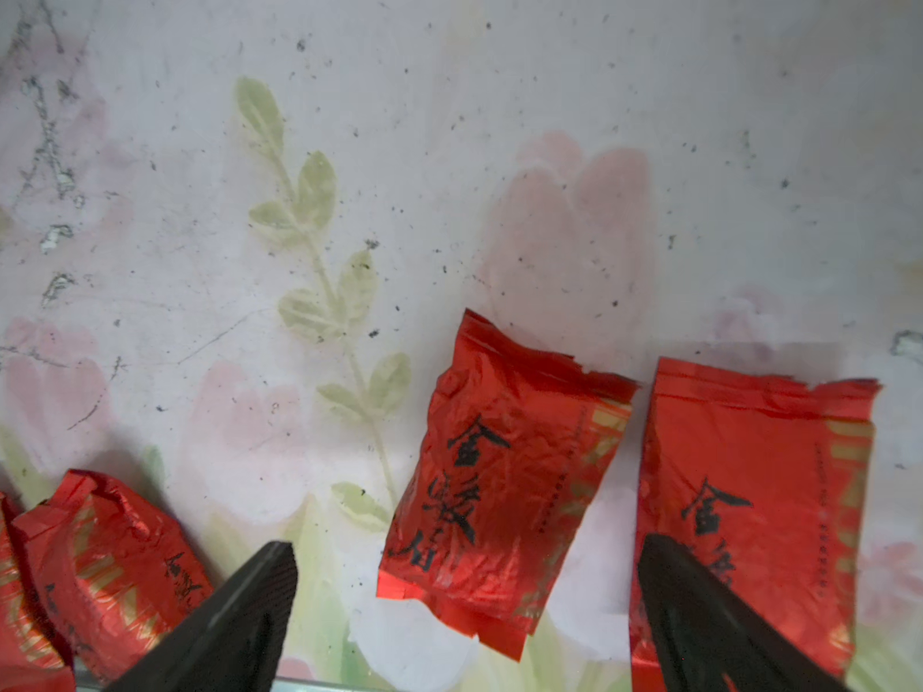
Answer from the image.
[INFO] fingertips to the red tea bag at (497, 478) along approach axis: 1.9 cm
